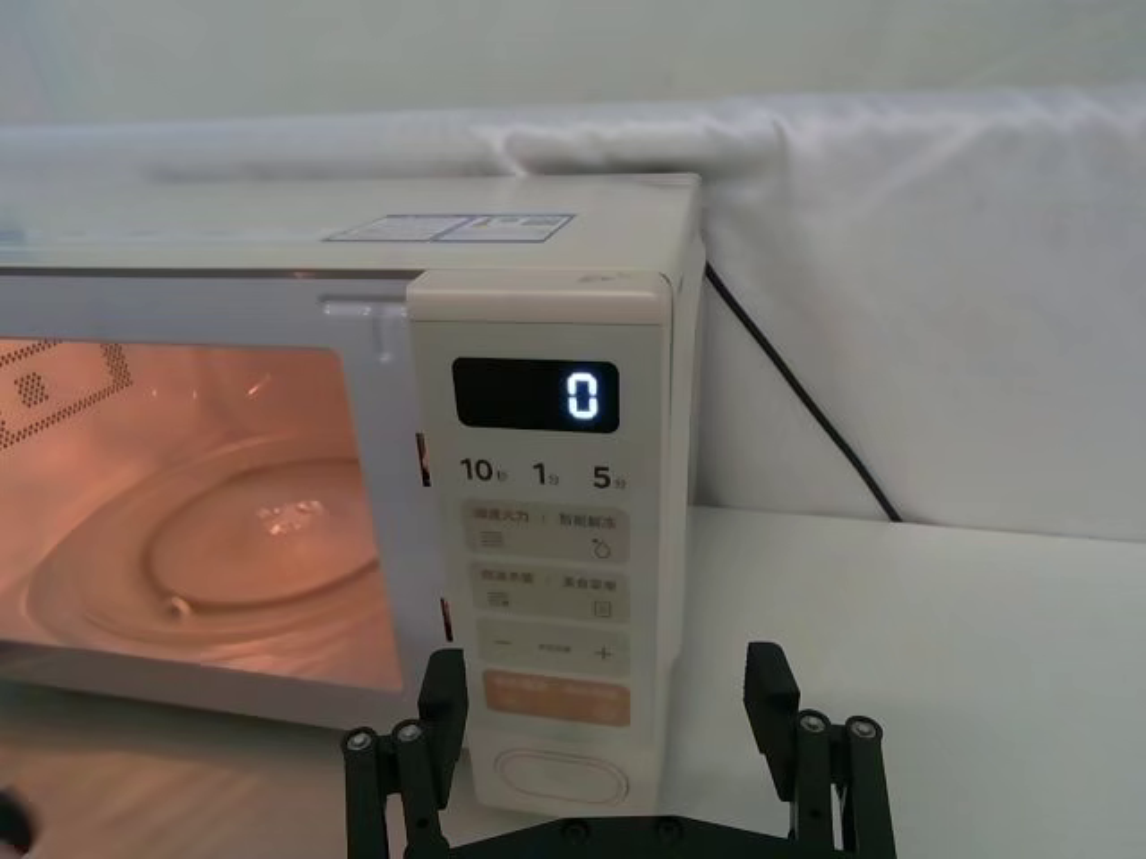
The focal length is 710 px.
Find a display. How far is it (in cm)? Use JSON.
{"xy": [534, 392], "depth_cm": 22.0}
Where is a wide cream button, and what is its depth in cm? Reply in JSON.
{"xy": [559, 775], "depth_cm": 29.9}
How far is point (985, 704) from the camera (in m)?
0.381
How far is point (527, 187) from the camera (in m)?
0.407
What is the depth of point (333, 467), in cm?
52.1
